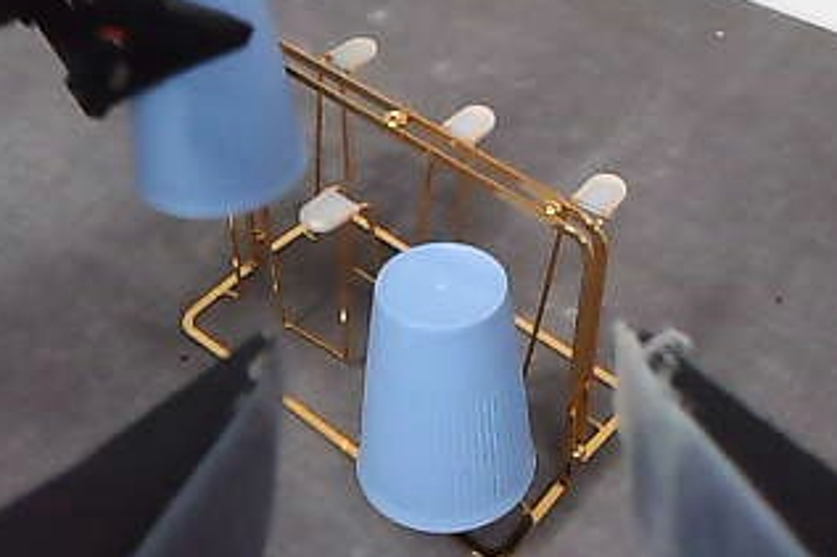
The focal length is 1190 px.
To reach the gold cup rack at pixel <576, 217>, which vertical direction in the picture must the ribbed blue cup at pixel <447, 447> travel? Up.
quick one: does the ribbed blue cup move right or left to get to the gold cup rack at pixel <576, 217>? Right.
If the gripper fingers can only open to 0.04 meters, is the ribbed blue cup too wide to fit between them? Yes.
